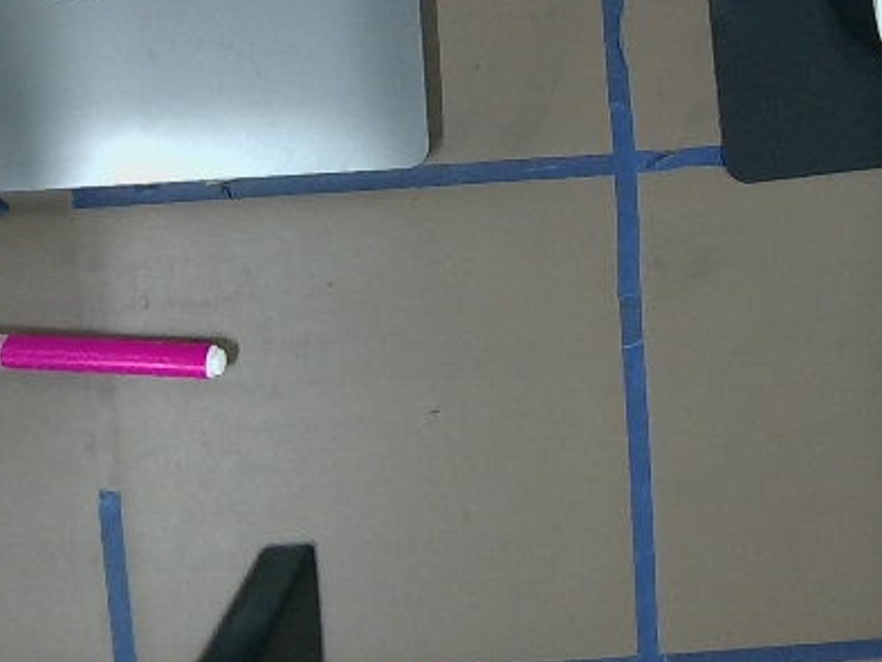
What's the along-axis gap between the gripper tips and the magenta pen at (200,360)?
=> about 29.5cm
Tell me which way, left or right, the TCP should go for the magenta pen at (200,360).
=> left
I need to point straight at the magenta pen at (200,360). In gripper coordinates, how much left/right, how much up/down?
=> left: 17.0cm, down: 4.9cm
